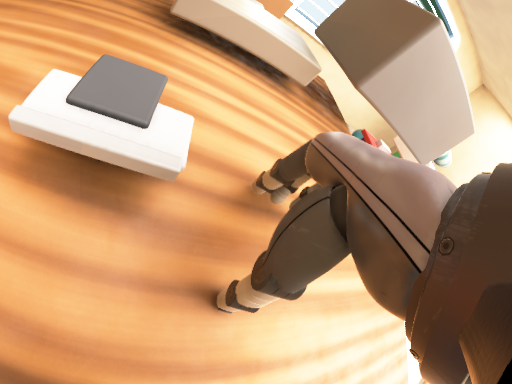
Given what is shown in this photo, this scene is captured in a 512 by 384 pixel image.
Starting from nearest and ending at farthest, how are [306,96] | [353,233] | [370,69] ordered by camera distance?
[353,233], [370,69], [306,96]

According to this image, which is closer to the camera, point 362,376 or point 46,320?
point 46,320

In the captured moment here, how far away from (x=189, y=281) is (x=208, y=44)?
345 mm

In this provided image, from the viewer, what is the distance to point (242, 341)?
0.14 metres

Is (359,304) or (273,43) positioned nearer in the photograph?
(359,304)

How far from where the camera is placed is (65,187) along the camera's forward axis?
0.360ft

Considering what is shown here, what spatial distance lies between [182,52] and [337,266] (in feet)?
1.11

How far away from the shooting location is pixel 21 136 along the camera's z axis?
95 millimetres

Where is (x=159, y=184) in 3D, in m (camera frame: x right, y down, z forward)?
(-0.072, -0.006, 0.157)

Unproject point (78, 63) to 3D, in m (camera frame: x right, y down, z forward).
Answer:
(-0.176, -0.128, 0.147)

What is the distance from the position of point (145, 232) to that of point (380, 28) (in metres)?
0.44

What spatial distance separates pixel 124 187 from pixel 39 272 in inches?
3.26

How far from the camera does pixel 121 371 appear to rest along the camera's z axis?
0.08 meters

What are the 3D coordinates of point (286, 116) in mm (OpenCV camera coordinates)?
(47, -116, 331)

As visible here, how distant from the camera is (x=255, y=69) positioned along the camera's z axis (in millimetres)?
355

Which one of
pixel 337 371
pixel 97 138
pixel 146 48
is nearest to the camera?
pixel 97 138

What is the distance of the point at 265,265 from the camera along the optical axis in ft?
0.31

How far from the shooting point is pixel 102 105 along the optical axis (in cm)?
9.6

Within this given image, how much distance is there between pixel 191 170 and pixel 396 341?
379 millimetres

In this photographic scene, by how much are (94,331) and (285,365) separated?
14.2 cm

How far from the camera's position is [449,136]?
0.39 m

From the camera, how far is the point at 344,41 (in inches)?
13.55

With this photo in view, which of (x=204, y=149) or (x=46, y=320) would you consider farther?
(x=204, y=149)
